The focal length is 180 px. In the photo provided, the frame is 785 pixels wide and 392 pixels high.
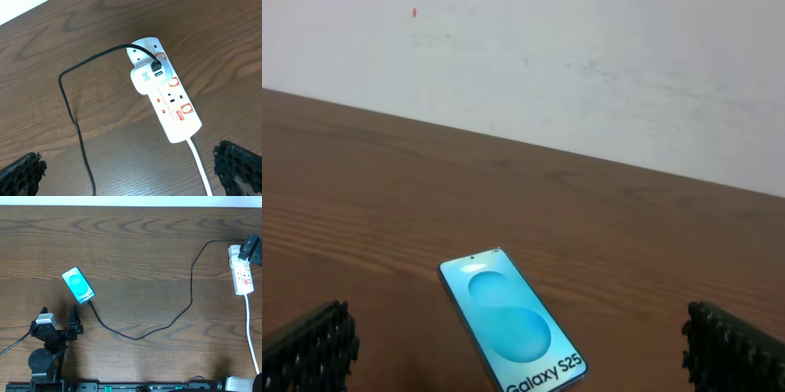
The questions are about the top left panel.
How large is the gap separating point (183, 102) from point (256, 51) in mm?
175

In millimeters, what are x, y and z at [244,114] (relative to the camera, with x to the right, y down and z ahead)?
(206, 30, 331)

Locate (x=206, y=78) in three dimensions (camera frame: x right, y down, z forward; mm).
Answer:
(144, -38, 348)

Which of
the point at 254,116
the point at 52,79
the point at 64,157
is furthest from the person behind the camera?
the point at 52,79

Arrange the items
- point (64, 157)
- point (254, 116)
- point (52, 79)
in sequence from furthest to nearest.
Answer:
1. point (52, 79)
2. point (64, 157)
3. point (254, 116)

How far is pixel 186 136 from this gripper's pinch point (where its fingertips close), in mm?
241

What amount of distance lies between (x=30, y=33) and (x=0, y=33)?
8.6cm

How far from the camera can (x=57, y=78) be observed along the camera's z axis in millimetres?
385

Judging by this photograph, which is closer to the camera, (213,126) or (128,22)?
(213,126)

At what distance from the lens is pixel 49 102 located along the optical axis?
1.247 ft

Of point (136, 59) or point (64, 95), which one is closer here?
point (136, 59)

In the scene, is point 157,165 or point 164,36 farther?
point 164,36

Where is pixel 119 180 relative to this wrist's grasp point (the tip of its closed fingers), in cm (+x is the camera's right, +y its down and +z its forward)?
(-1.8, 12.5, 24.6)

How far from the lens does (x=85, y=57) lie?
0.384m

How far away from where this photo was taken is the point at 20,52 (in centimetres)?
40.7

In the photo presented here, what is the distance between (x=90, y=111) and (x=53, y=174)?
0.152 m

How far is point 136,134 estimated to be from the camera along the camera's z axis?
13.72 inches

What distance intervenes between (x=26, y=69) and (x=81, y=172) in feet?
0.864

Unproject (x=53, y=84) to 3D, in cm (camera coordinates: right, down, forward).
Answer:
(-17.3, -3.0, 38.5)

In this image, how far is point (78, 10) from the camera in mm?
402

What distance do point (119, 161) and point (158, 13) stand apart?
1.036 feet

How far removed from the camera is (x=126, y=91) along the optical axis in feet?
1.189

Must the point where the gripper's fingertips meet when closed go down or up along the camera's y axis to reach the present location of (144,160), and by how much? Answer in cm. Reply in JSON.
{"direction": "down", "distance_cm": 8.6}

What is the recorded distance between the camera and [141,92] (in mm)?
307

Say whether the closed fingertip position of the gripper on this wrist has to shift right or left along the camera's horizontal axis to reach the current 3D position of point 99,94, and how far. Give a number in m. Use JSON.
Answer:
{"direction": "left", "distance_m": 0.061}

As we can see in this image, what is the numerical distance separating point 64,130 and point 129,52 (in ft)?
0.692

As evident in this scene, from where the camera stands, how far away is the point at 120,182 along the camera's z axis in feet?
1.115
